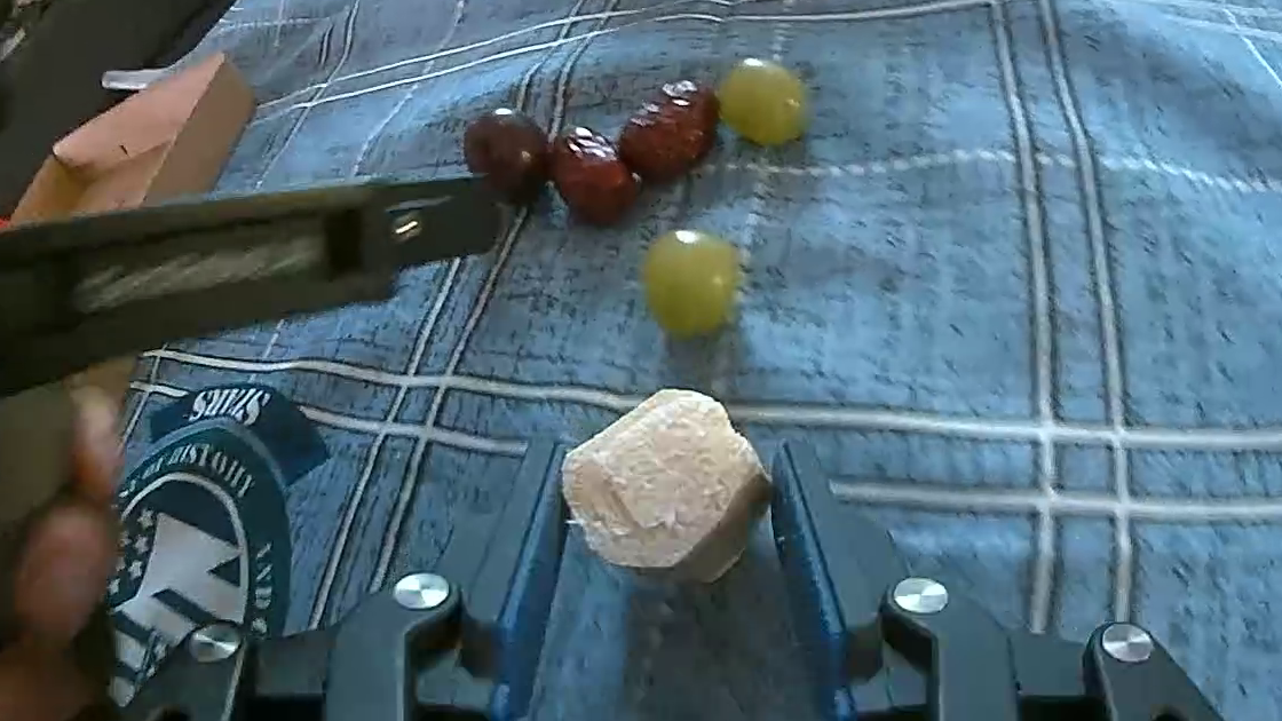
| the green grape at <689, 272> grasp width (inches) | 0.8 |
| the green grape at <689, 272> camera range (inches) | 6.0 |
